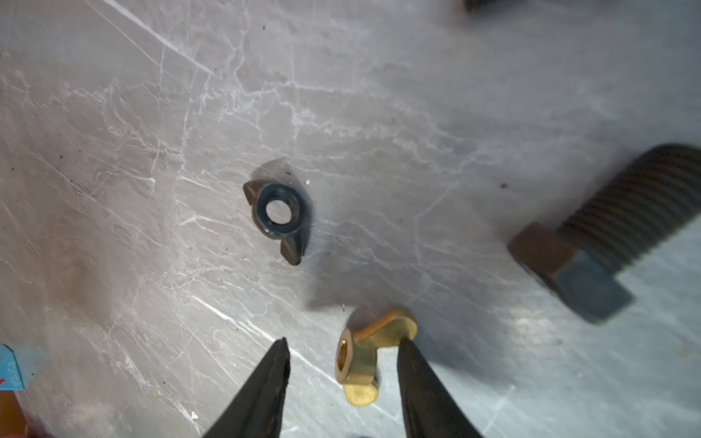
Query: Suppose a straight sweep across the picture passes the brass winged nut at column 364, row 356 and then the black screw at column 607, row 234. Does it end on the left or right side?
Result: right
Query: Which direction, left or right from the camera's perspective, does the black screw at column 607, row 234 travel if someone pushes it directly toward the black winged nut at column 278, row 212?
Result: left
Query: If the two objects were slid sideways until they lined up along the camera's line of sight, which would be blocked from view, the black screw at column 607, row 234 or the black winged nut at column 278, row 212?
Result: the black winged nut
Query: Someone says the brass winged nut at column 364, row 356 is nearer to the camera than the black screw at column 607, row 234. Are they right?
Result: no
